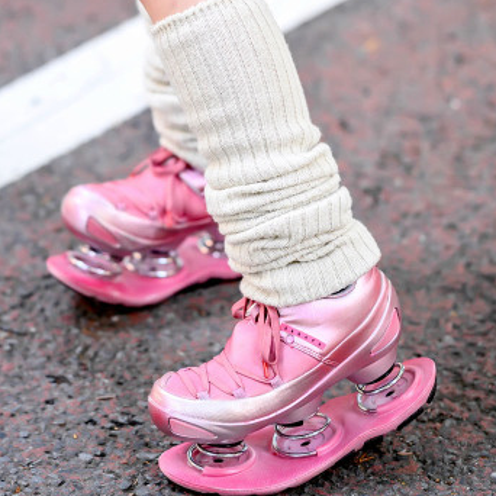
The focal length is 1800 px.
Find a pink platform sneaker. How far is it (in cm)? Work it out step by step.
Location: (289, 389)
Opposite edges: (161, 459), (399, 334)
Span in pixels = √((399 - 161)² + (459 - 334)²) = 269 px
Actual span ≈ 25.2 cm
Distance from the camera = focal length · actual span / span in pixels = 1800 · 25.2 / 269 = 168.6 cm
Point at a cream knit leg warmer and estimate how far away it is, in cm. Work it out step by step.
Location: (261, 153)
Opposite edges: (203, 2), (319, 295)
Span in pixels = √((319 - 203)² + (295 - 2)²) = 315 px
Actual span ≈ 28.8 cm
Distance from the camera = focal length · actual span / span in pixels = 1800 · 28.8 / 315 = 164.6 cm
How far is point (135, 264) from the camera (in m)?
1.97
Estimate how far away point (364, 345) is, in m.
1.69
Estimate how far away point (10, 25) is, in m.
2.43
